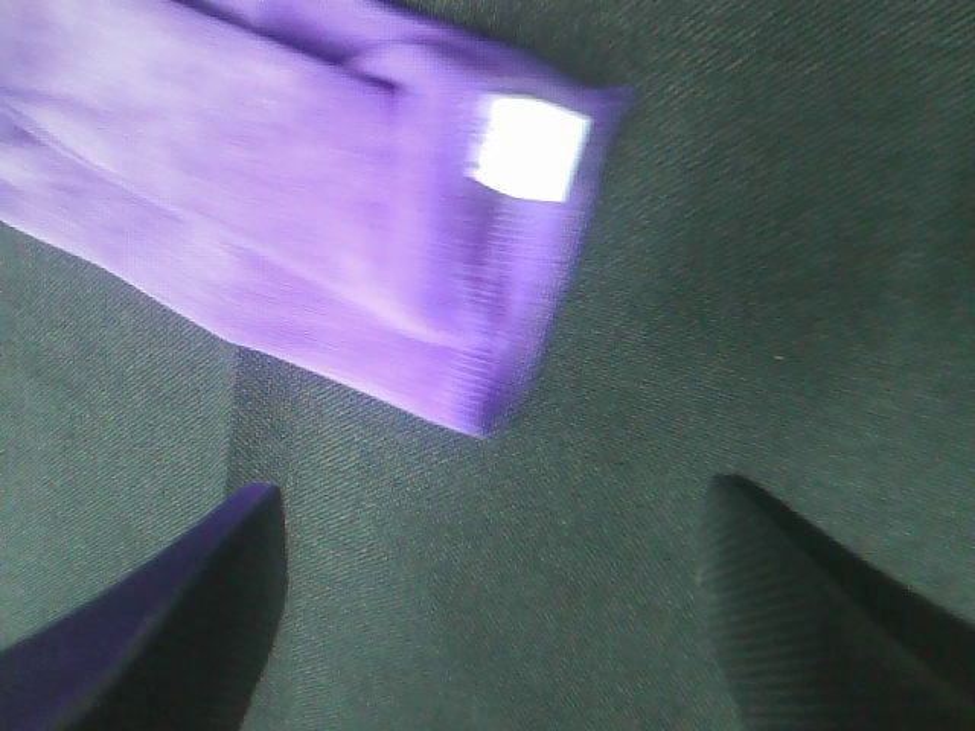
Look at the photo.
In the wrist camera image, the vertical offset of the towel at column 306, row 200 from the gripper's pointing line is 2.9 cm up.
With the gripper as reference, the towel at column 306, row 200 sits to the left.
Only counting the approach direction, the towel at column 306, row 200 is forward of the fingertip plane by 13.1 cm.
